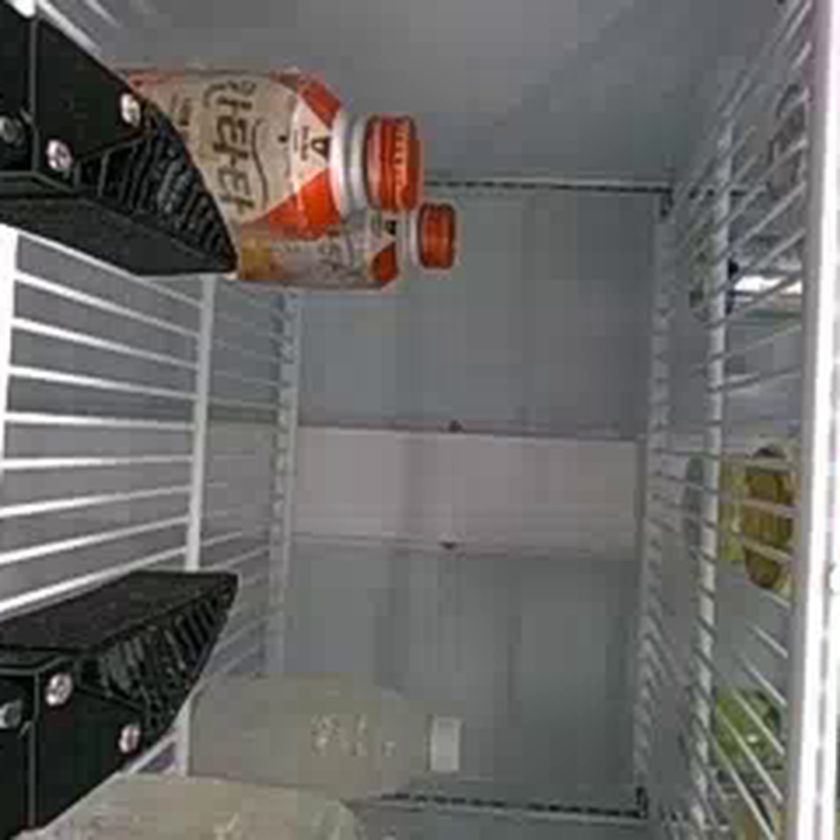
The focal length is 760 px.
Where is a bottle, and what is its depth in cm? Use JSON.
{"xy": [327, 736], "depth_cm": 43.7}
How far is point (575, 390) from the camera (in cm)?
59.4
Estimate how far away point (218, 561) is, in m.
0.566
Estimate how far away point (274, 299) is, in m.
0.582
